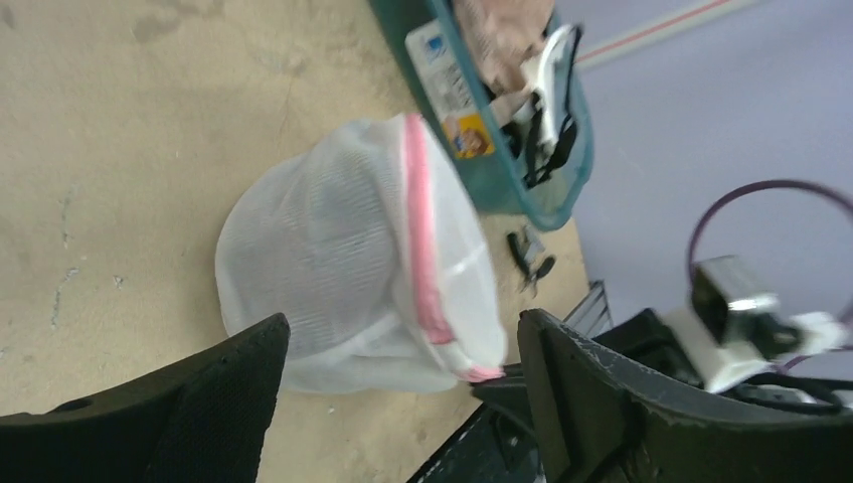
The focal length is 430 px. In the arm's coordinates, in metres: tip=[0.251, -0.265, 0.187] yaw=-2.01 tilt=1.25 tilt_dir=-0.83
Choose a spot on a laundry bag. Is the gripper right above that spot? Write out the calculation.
Laundry bag: pixel (353, 251)
Spot straight below the gripper: (202, 332)
Offset right in the image ~ 0.017 m
Offset up in the image ~ 0.034 m
Image right, in the arm's axes = (cos(yaw), sin(yaw)) = (cos(-2.01), sin(-2.01)) = (-0.425, -0.905)
Image up, in the arm's axes = (-sin(yaw), cos(yaw)) = (0.905, -0.425)
Move = offset right * image right + offset up * image up = 0.017 * (-0.425, -0.905) + 0.034 * (0.905, -0.425) = (0.024, -0.030) m
New position = tip + move = (0.251, -0.265) + (0.024, -0.030) = (0.275, -0.295) m
Length of the move = sqrt(0.024**2 + (-0.030)**2) = 0.038 m
Lined up (within 0.02 m)? 0.038 >= 0.02, so no
